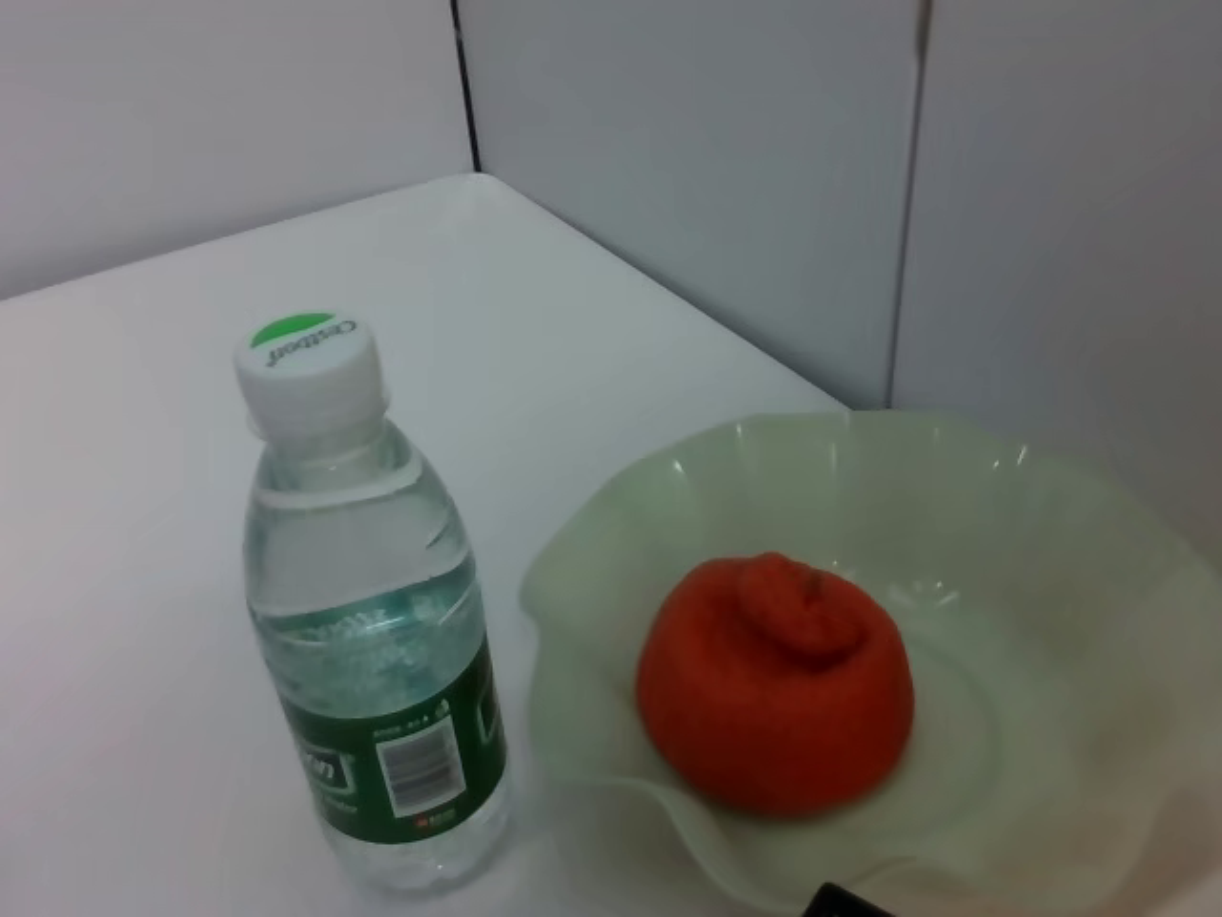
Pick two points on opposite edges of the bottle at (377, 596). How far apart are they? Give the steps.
True size ≈ 5.8 cm
Opposite edges: (259, 636), (474, 564)
Size in the image = √((474 - 259)² + (636 - 564)²) = 227 px
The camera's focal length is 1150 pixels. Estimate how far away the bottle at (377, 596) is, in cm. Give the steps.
Depth = focal length · true size / size in the image = 1150 · 5.8 / 227 = 29.4 cm
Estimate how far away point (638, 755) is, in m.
0.366
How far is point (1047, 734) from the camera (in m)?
0.385
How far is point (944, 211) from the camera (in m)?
0.460
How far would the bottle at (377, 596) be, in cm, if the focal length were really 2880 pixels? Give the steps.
Depth = focal length · true size / size in the image = 2880 · 5.8 / 227 = 73.6 cm
